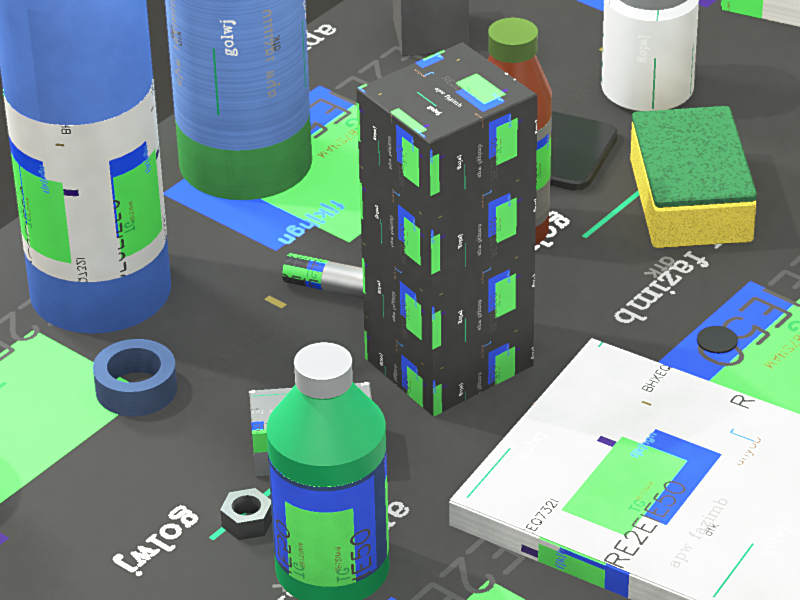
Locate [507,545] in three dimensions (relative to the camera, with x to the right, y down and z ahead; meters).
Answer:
(0.060, 0.136, 1.540)

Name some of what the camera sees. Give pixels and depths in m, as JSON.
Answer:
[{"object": "nut", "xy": [248, 522], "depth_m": 1.544}]

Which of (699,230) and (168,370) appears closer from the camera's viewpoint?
(168,370)

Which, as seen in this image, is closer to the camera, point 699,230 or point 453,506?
point 453,506

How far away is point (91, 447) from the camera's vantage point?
1.61 metres

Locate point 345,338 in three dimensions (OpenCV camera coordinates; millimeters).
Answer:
(-33, 23, 1688)

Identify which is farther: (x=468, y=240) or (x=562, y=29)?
(x=562, y=29)

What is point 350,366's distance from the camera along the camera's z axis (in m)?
1.44

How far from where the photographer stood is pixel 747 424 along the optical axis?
62.65 inches

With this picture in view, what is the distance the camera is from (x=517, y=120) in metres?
1.54

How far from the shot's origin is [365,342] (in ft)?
5.45

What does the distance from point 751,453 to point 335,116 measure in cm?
44.0

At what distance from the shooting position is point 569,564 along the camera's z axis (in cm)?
152.1

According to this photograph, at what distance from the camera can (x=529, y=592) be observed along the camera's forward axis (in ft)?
4.97

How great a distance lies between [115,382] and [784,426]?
0.39 m

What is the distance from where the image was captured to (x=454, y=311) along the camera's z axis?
1591mm

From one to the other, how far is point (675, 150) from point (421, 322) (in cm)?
26.2

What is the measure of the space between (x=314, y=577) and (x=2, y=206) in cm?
168.8
